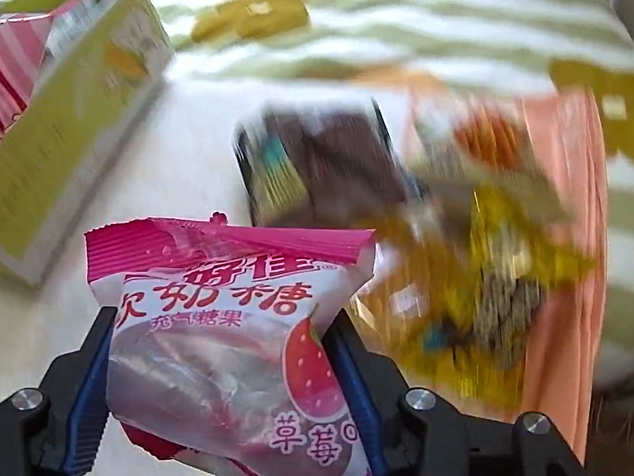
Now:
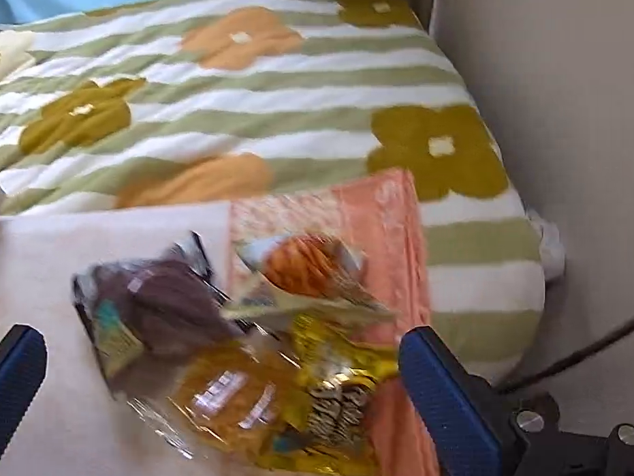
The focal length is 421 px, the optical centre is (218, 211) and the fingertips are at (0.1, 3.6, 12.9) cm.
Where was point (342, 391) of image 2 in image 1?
[516, 285]
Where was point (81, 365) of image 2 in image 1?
[229, 215]
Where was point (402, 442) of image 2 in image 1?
[556, 363]
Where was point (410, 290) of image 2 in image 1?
[585, 198]
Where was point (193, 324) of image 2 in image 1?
[366, 180]
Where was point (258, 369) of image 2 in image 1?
[422, 251]
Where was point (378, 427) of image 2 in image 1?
[532, 347]
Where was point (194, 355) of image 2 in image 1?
[355, 222]
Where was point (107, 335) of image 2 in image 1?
[272, 178]
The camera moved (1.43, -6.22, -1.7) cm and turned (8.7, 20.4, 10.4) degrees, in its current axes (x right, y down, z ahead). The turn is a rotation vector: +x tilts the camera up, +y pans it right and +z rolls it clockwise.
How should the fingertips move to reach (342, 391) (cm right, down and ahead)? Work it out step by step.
Same point in image 1: (516, 285)
Lens distortion: too large to triangulate
Depth ≈ 21.8 cm
Right of the camera ≈ 7.1 cm
Down from the camera ≈ 10.3 cm
From the fingertips = (right, down, depth) − fingertips = (7.1, 10.3, 21.8) − (0.1, 3.6, 12.9) = (7.0, 6.7, 8.9) cm
If I closed now, would that point be between the fingertips? no
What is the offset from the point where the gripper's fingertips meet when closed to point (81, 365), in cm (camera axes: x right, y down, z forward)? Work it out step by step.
Same point in image 1: (229, 215)
Lens distortion: too large to triangulate
Depth ≈ 30.5 cm
Right of the camera ≈ -10.9 cm
Down from the camera ≈ 12.2 cm
From the fingertips = (right, down, depth) − fingertips = (-10.9, 12.2, 30.5) − (0.1, 3.6, 12.9) = (-11.0, 8.6, 17.6) cm
If I closed now, would that point be between the fingertips? no
